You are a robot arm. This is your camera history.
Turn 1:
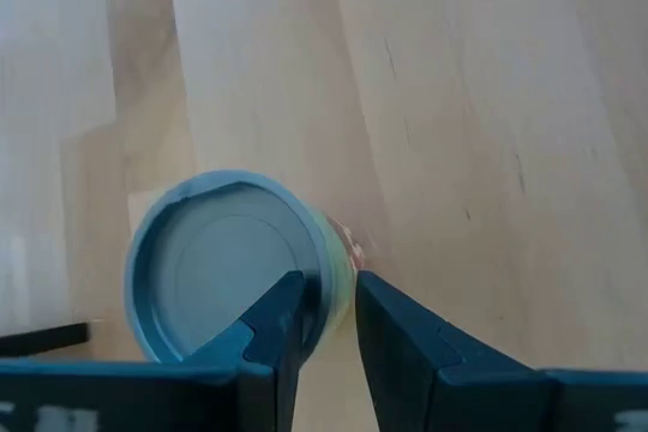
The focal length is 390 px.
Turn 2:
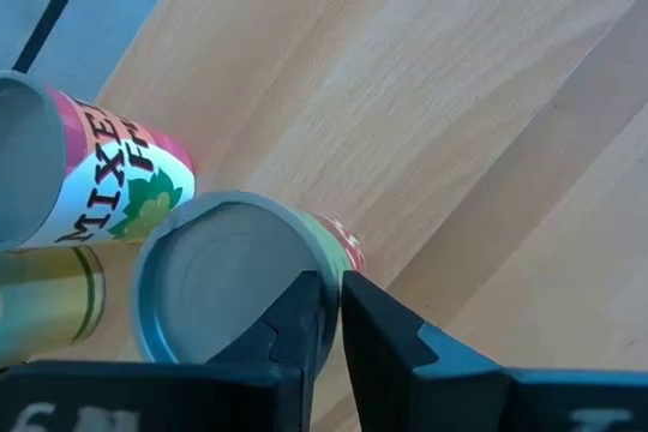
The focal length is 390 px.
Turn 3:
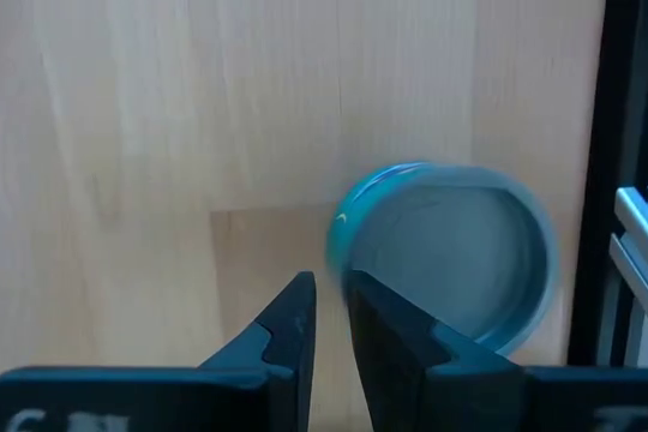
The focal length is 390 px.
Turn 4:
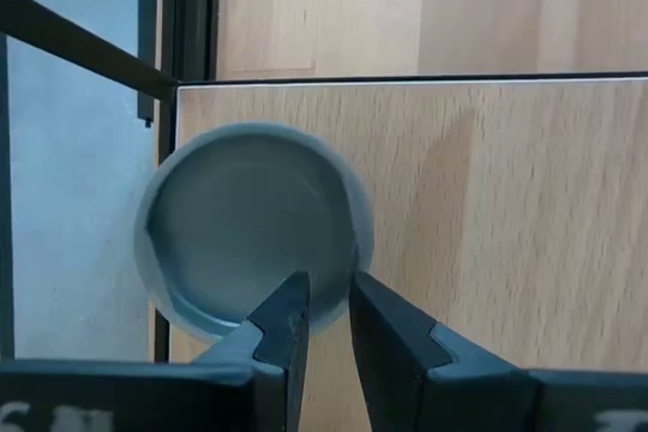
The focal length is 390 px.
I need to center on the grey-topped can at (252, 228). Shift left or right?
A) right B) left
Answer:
B)
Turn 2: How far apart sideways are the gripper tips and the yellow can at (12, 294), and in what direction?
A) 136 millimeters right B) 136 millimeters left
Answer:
B)
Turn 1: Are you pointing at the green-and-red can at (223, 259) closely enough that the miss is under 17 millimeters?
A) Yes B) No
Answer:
B)
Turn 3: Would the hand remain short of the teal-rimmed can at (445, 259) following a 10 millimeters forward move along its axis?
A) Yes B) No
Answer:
A)
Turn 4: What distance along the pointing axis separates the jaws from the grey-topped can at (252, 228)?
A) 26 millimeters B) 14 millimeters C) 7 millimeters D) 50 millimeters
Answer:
A)
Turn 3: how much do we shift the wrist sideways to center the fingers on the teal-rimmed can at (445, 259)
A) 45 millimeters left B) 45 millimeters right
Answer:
B)
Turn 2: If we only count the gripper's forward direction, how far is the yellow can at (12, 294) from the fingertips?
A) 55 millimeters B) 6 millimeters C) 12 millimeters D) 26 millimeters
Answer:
A)
